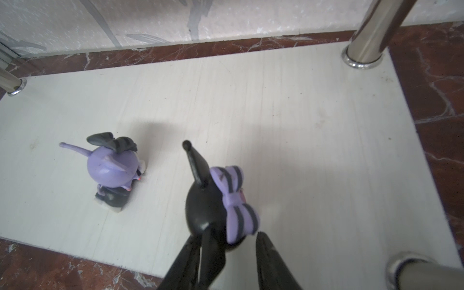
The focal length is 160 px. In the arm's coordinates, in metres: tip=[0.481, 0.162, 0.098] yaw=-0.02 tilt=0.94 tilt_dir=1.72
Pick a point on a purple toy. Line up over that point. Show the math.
Purple toy: pixel (110, 168)
Spot straight below the gripper: (234, 238)
Offset right in the picture: about -0.085 m
Offset up in the picture: about 0.041 m
Picture right, in the arm's axes = (cos(yaw), sin(yaw)) = (cos(-0.02), sin(-0.02)) = (1.000, -0.020)
Picture up, in the arm's axes = (-sin(yaw), cos(yaw)) = (0.020, 1.000)
Move = offset right * picture right + offset up * picture up = -0.085 * (1.000, -0.020) + 0.041 * (0.020, 1.000) = (-0.084, 0.043) m
Goal = tip + move = (0.481, 0.162) + (-0.084, 0.043) = (0.397, 0.205) m
Length of the move = sqrt((-0.084)^2 + 0.043^2) = 0.094 m
Already lined up (within 0.02 m)? 0.094 >= 0.02, so no
